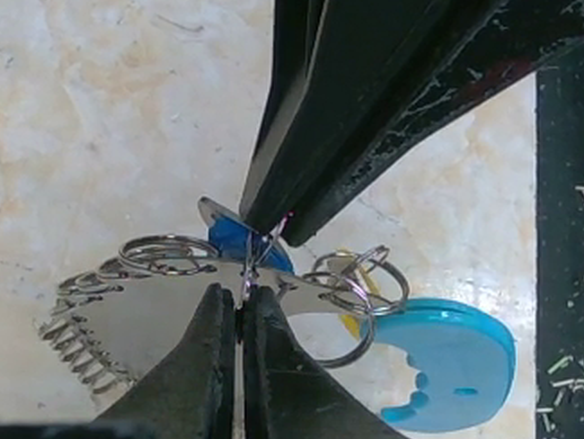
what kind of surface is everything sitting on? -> it's a pale, cream-coloured surface with a mottled, marble-like pattern.
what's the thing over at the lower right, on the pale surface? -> it's a flat, light blue translucent plastic piece with a curved, notched edge.
Could you check if the point at x=532, y=405 is closer to the camera than 570 mm? -> yep
what is the distance from camera to the point at x=225, y=241 minus the distance to the point at x=453, y=53
I need it in millimetres. -> 59 mm
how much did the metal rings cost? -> i can't tell what they cost from a photo.
Calculate the distance from the point at x=381, y=403 to the point at x=225, y=241. I need it in millimetres. -> 170 mm
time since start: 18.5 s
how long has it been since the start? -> 18.5 seconds
